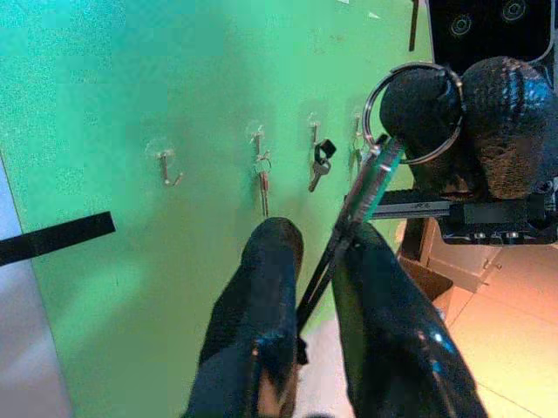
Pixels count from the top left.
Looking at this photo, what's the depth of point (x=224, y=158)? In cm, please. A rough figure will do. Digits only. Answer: 32
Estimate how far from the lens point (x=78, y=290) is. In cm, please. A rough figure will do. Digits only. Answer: 26
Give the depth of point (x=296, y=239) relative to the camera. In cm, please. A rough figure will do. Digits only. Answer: 9
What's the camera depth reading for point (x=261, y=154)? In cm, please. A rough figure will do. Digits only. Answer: 35
